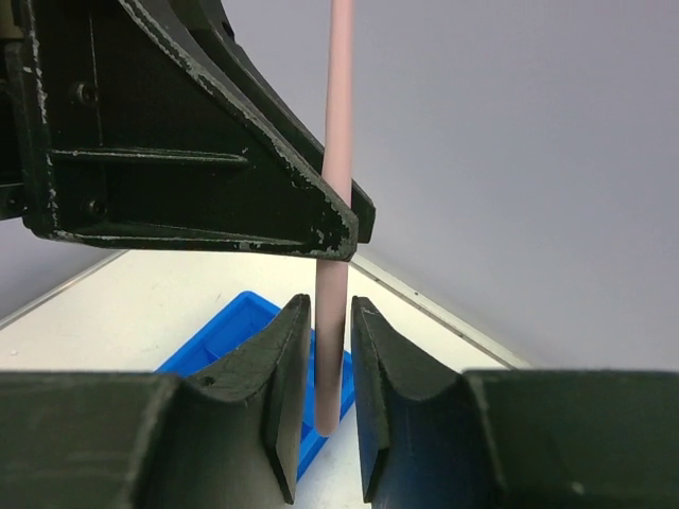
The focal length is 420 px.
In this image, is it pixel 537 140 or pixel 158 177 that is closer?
pixel 158 177

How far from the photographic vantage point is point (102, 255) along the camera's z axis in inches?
29.47

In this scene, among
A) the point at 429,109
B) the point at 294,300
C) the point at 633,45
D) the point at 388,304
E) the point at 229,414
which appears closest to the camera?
the point at 229,414

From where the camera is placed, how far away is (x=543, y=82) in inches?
15.72

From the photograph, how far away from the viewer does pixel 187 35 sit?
10.6cm

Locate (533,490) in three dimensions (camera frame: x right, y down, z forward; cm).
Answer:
(1.3, 1.6, 2.8)

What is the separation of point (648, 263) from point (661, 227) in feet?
0.152

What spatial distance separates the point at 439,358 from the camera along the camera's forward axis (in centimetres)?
60.8

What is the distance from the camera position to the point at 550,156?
43.7 cm

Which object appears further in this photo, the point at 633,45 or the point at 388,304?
the point at 388,304

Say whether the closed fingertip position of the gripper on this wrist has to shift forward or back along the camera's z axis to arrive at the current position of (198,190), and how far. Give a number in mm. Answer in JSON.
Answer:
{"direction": "back", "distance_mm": 36}

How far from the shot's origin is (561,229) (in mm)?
475

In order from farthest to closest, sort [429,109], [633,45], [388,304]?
[388,304] → [429,109] → [633,45]

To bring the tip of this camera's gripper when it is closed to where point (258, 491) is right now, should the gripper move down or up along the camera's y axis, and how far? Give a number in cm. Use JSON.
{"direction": "down", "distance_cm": 2.0}

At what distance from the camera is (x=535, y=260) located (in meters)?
0.524

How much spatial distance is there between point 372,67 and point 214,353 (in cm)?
42.2

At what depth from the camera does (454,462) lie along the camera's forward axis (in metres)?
0.042

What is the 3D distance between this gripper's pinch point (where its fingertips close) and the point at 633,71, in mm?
365

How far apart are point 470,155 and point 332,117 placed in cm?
43.0

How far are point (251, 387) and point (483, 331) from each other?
2.126 ft

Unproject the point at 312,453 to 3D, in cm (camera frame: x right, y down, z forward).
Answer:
(-2.9, 23.2, 48.2)

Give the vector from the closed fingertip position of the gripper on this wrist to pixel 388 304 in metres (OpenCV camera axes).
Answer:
(0.085, 0.064, 0.520)

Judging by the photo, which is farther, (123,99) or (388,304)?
(388,304)

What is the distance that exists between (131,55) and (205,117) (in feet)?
0.080

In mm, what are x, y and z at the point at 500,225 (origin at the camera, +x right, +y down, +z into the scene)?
(207, -35, 529)

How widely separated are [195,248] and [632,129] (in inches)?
16.36

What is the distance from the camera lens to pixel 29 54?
0.097m
